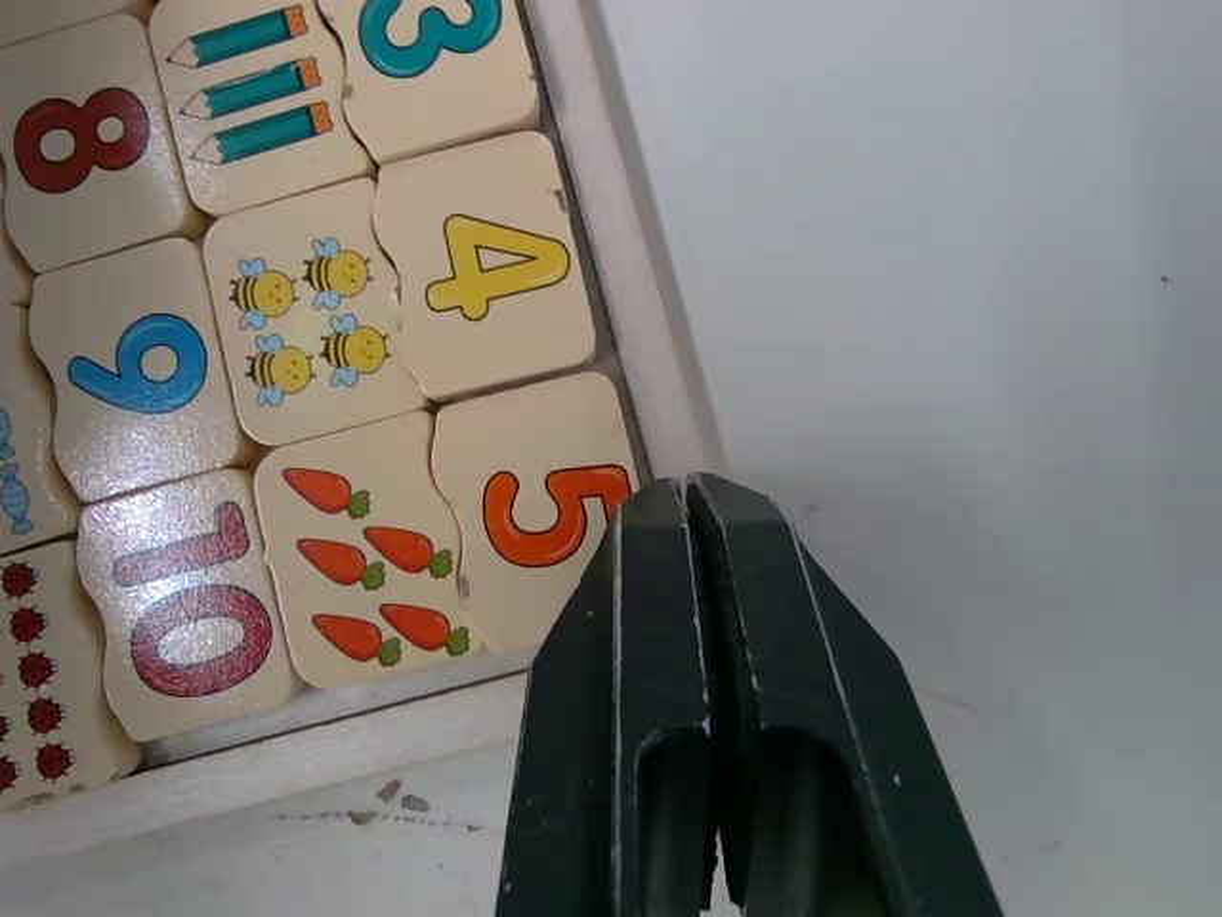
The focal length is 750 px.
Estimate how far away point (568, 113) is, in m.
0.11
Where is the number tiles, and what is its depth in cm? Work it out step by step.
Location: (485, 258)
Edges: (457, 151), (509, 383)
Size in the image = √((509 − 457)² + (383 − 151)²) = 238 px
Real size ≈ 3.6 cm
Depth = focal length × real size / size in the image = 750 × 3.6 / 238 = 11.3 cm
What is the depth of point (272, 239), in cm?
11.1
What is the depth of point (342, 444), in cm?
11.0
